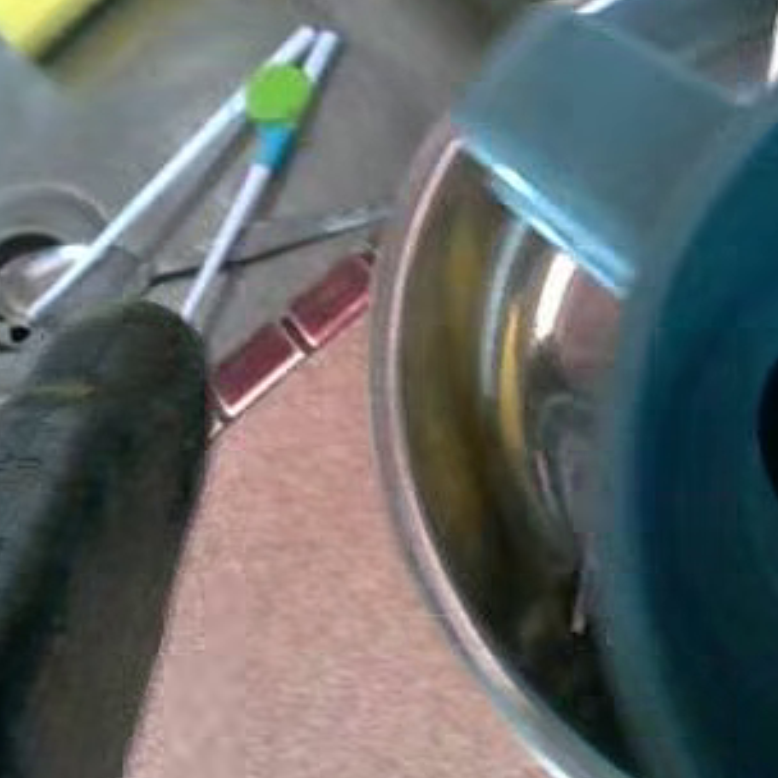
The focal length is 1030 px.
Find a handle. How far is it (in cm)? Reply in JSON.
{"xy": [582, 121], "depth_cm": 10.9}
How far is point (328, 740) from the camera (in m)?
0.170
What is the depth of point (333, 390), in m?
0.185
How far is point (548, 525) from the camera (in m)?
0.152
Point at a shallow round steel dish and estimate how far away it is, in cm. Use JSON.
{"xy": [492, 326], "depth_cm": 16.1}
